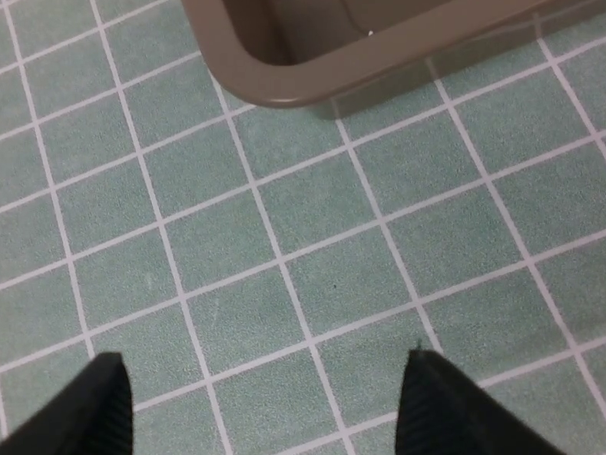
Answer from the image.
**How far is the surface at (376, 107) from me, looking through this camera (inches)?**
12.6 inches

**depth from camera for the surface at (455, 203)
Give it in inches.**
11.9 inches

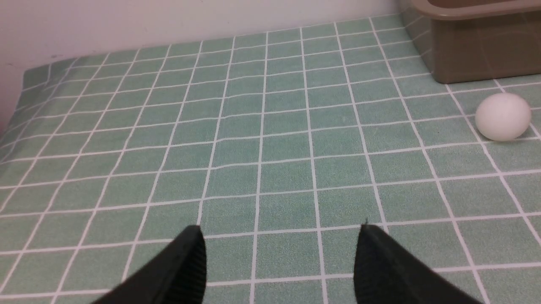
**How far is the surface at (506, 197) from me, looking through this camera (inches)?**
11.0 inches

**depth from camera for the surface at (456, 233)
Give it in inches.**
10.4 inches

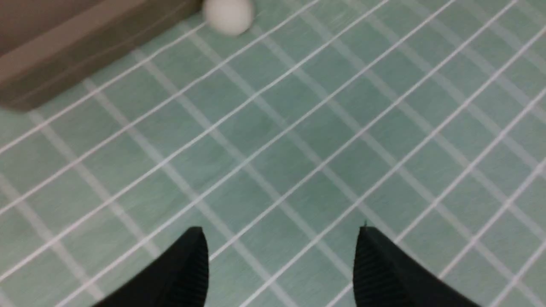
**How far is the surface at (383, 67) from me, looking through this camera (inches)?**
13.2 inches

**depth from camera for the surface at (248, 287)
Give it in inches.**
10.6 inches

